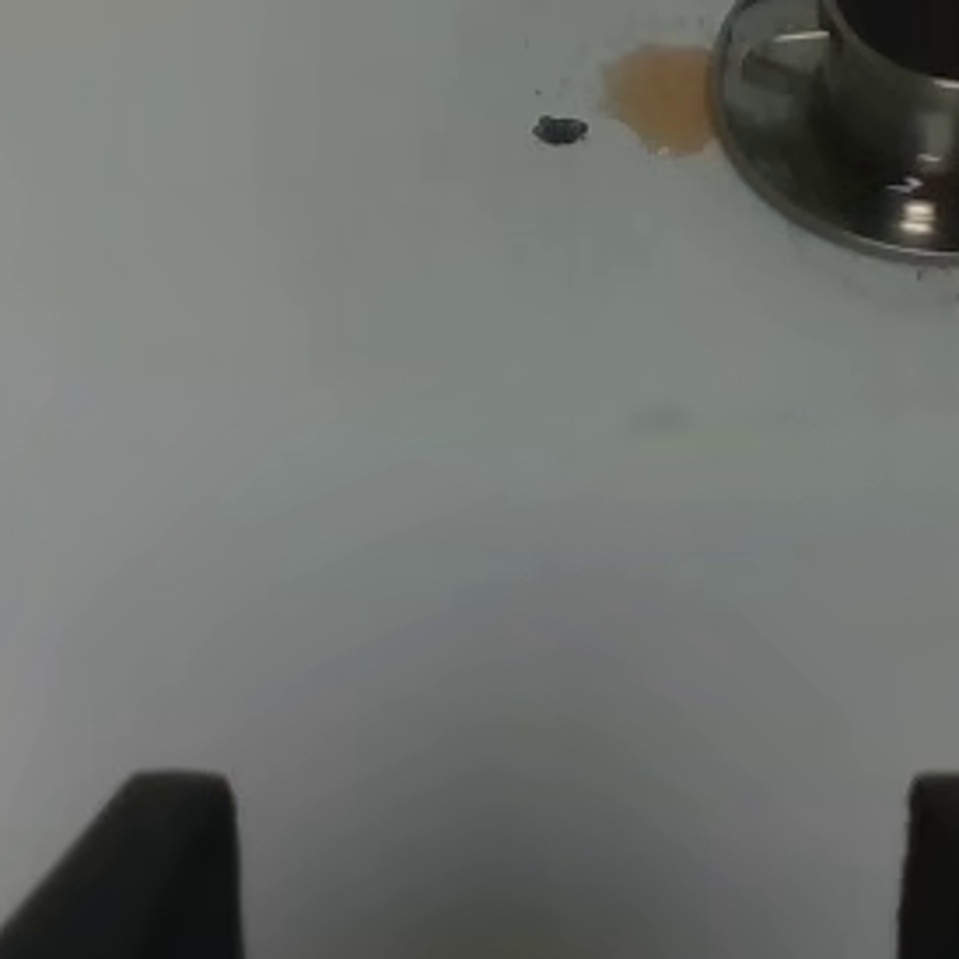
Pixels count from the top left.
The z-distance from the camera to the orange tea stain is 46.3 centimetres.
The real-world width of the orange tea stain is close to 2.2 centimetres.
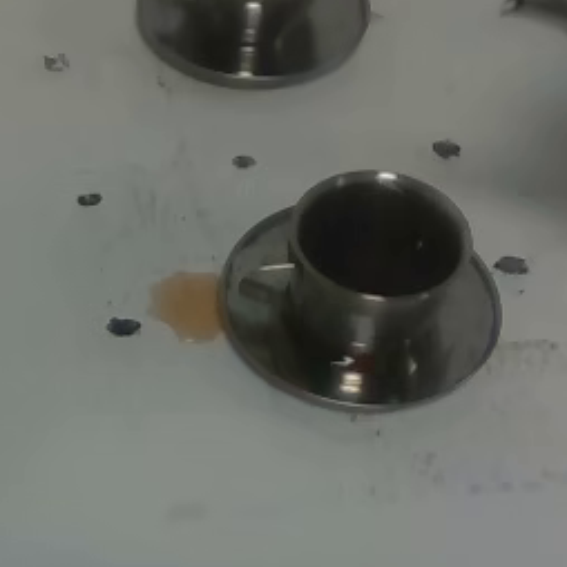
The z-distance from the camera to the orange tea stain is 46.3 centimetres.
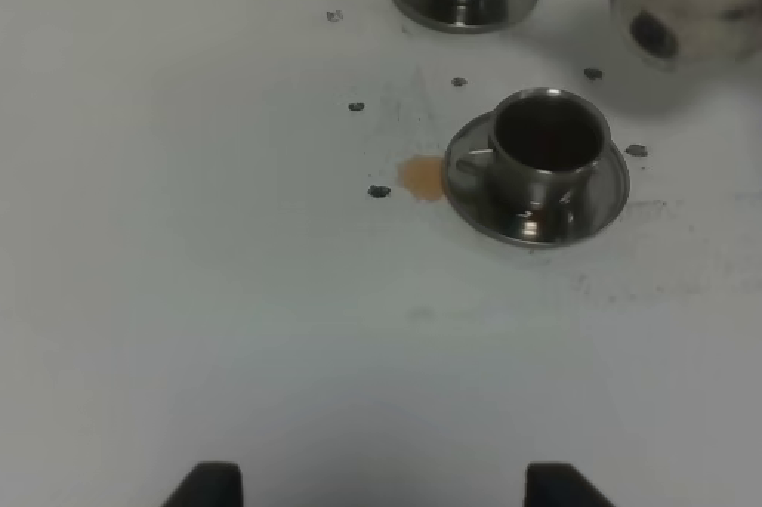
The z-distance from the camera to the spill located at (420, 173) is 46.2 centimetres.
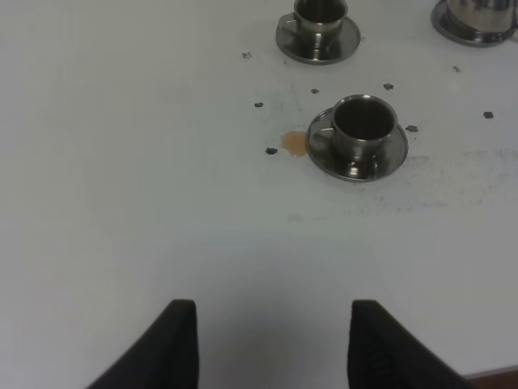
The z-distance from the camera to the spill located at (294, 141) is 46.3 centimetres.
